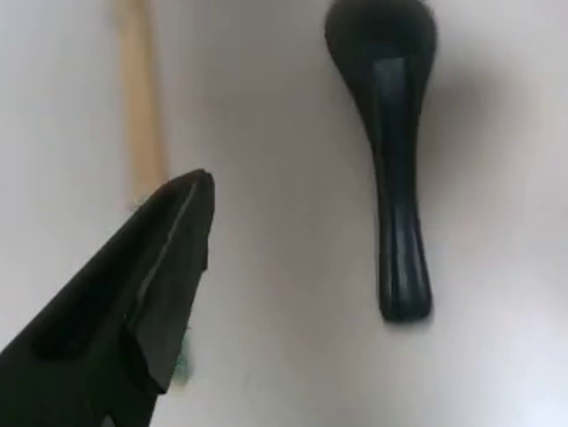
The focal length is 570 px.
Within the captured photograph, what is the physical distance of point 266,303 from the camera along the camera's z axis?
27.6cm

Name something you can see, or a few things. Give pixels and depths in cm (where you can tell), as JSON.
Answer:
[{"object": "spoon", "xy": [385, 153]}, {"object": "chopsticks", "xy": [135, 65], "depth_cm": 29.0}]

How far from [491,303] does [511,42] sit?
0.121 metres

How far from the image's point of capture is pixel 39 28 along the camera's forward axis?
29.2 cm

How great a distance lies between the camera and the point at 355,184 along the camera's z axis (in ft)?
0.885

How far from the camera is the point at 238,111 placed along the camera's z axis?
282 millimetres

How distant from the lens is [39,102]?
0.296 metres

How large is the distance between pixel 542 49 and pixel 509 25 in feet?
0.062

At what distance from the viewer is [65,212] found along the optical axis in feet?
0.971

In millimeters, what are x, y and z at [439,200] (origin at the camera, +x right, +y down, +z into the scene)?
(73, -6, 259)

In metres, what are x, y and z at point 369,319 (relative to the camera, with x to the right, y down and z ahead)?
(0.041, 0.050, 0.267)

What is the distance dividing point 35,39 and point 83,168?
0.064 m

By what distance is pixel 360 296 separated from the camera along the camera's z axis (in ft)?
0.880

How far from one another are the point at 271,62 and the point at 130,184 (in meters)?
0.089

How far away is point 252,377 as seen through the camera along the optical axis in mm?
276
